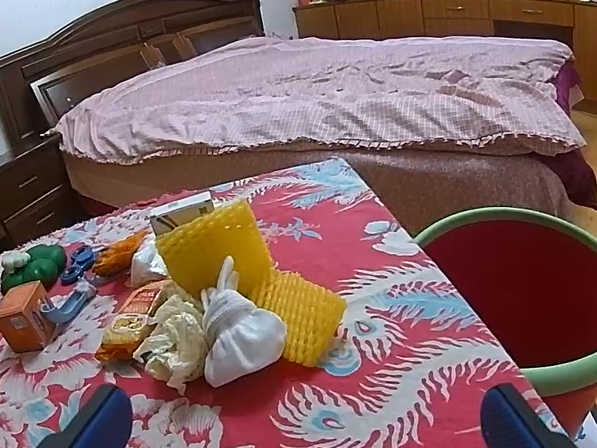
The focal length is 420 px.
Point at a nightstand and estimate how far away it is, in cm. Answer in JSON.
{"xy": [25, 194], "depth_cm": 155.1}
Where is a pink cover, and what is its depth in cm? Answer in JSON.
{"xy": [469, 94], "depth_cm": 83.9}
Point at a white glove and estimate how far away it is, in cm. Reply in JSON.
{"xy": [243, 334], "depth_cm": 25.3}
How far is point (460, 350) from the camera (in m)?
0.261
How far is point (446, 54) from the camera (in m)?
1.526
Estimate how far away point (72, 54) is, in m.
1.819
